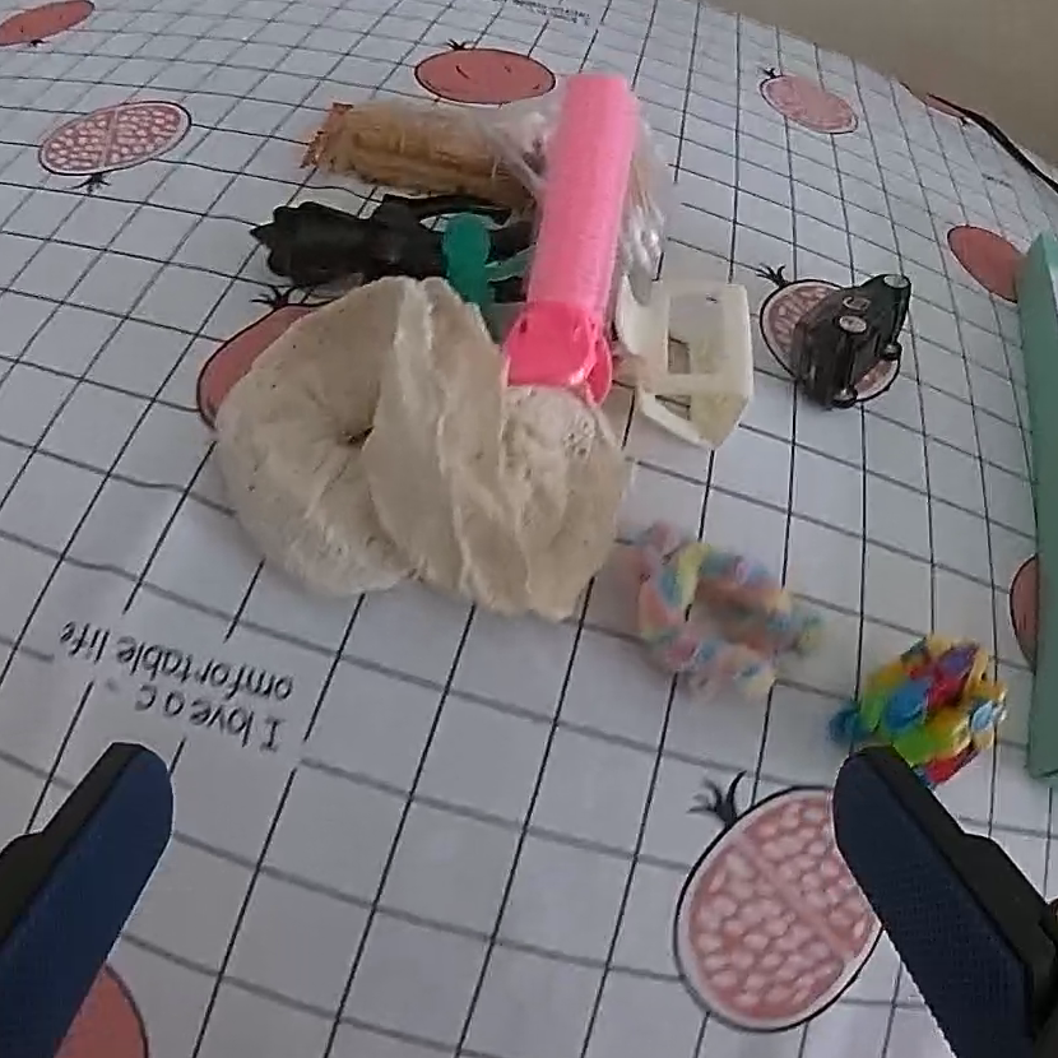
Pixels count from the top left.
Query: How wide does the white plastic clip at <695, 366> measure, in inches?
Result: About 1.7 in
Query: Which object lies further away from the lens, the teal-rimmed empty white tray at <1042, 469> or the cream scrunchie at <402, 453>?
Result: The teal-rimmed empty white tray
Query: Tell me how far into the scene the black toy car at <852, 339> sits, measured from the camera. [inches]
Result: About 9.6 in
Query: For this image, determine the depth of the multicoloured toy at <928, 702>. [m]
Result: About 0.178 m
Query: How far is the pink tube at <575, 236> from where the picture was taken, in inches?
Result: About 8.5 in
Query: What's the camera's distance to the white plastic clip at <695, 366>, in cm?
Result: About 23.3 cm
